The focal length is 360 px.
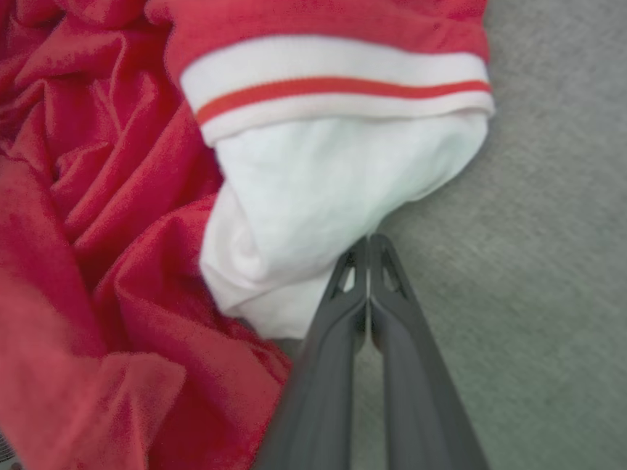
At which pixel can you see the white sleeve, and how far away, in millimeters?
(334, 186), 86 millimeters

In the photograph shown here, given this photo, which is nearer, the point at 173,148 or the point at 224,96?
the point at 224,96

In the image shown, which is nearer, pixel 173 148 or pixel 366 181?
pixel 366 181

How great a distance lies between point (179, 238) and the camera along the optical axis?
0.112 m

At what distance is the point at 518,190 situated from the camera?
0.315 ft

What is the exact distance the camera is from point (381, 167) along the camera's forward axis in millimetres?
88

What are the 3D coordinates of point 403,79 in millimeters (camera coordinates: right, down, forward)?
(23, -40, 87)

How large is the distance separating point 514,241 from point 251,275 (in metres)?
0.074

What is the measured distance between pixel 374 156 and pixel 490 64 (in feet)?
0.175

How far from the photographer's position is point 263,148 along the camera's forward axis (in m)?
0.084

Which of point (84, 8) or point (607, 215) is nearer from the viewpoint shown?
point (607, 215)

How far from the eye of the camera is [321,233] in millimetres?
87

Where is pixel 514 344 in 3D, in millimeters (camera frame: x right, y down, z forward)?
(57, 32, 95)

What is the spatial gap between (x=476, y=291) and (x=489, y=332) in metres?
0.013

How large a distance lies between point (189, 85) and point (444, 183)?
0.075 metres

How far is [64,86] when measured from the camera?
136 mm

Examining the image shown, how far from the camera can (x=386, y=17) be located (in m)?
0.087

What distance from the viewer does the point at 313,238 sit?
0.287 feet
